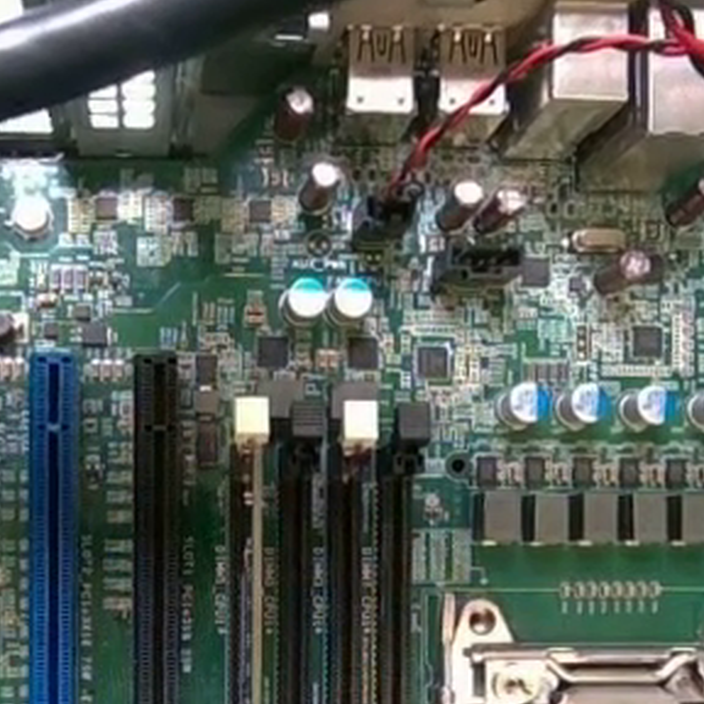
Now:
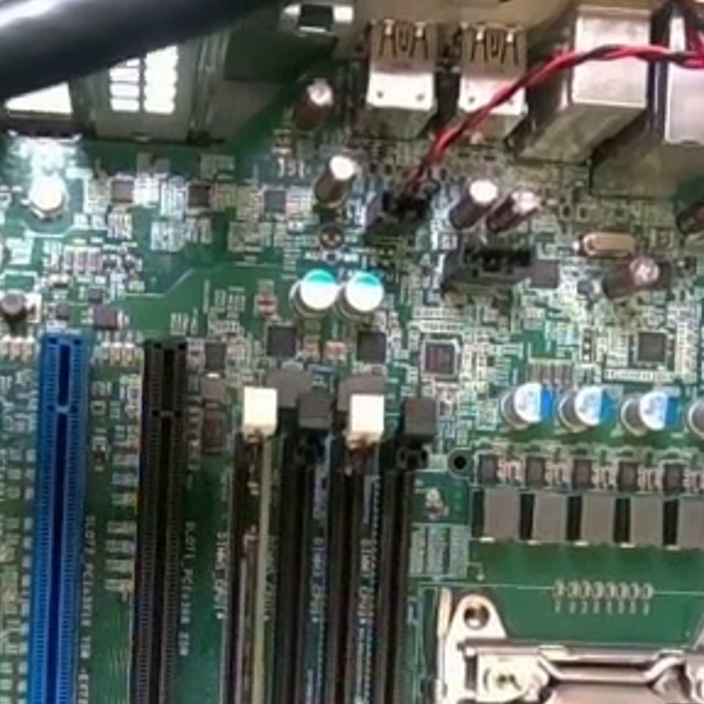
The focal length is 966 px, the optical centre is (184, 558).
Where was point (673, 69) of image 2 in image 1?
[653, 59]
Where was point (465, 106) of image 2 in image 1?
[446, 107]
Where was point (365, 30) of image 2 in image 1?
[342, 36]
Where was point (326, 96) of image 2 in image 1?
[306, 104]
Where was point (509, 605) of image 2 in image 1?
[515, 608]
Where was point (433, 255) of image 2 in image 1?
[422, 258]
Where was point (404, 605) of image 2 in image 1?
[408, 612]
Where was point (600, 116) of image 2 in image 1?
[582, 111]
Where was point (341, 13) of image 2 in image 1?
[316, 20]
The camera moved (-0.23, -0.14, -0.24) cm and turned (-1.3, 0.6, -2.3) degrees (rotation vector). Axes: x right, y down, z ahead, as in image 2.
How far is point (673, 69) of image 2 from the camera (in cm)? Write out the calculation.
In image 1: (653, 59)
Lens distortion: too large to triangulate
Depth ≈ 17.3 cm
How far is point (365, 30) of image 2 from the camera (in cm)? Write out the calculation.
In image 1: (342, 36)
Lens distortion: small
With the camera's turn undone = (342, 36) rotated by (1.3, -0.6, 2.3) degrees = (355, 15)
Shift in y = 15 - 30 = -15 px
Pixels from centre = 15 - 558 = -543 px
Depth = (focal length · move down - pixels from centre · move ahead) / shift = (966 · (-0.14) - (-543) · (-0.24)) / (-15) = (-135.24 - 130.32) / (-15) = -265.56 / (-15) = 17.7 cm
